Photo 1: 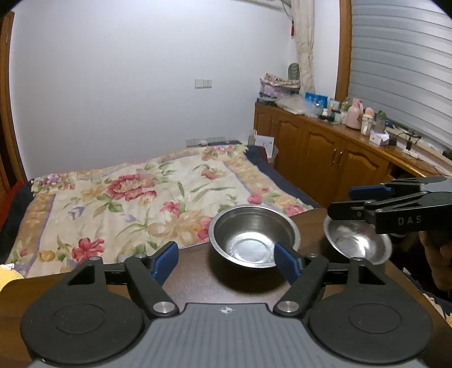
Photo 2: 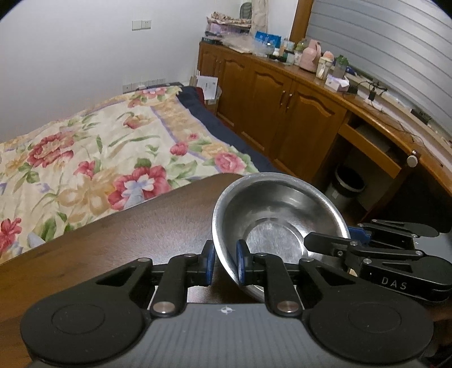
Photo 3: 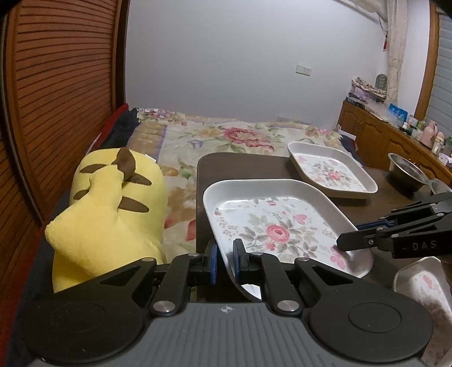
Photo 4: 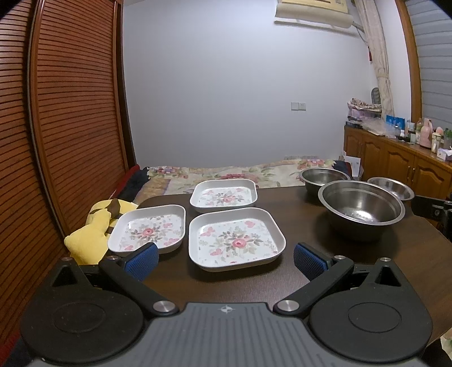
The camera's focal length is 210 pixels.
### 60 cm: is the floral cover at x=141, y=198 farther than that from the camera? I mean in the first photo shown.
yes

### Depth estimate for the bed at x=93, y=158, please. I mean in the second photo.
Looks like 67.4 cm.

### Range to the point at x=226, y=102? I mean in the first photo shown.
That's 203.1 cm.

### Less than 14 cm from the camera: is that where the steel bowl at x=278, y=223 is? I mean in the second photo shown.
no

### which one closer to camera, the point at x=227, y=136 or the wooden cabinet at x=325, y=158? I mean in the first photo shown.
The wooden cabinet at x=325, y=158 is nearer the lens.

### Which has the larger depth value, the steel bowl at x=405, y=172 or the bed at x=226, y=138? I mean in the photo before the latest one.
Looks like the bed.

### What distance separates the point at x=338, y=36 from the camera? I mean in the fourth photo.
166.9 cm.

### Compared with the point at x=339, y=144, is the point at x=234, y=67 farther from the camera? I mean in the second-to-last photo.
yes

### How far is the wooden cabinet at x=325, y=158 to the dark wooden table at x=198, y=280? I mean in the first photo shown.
Best guess: 145.4 cm.

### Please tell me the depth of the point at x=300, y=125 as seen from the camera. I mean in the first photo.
Depth: 161.2 cm.

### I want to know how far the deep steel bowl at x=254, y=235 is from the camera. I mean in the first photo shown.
It's roughly 34.0 cm from the lens.

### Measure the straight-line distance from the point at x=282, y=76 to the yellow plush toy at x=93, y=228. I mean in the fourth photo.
~223.0 cm

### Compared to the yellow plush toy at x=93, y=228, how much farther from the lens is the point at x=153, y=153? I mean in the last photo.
by 182.5 cm

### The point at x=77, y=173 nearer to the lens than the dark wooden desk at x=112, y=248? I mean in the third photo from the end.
no

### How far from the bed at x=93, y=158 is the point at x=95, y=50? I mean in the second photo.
roughly 131.9 cm

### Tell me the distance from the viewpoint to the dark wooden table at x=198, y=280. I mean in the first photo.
27.1 cm from the camera.

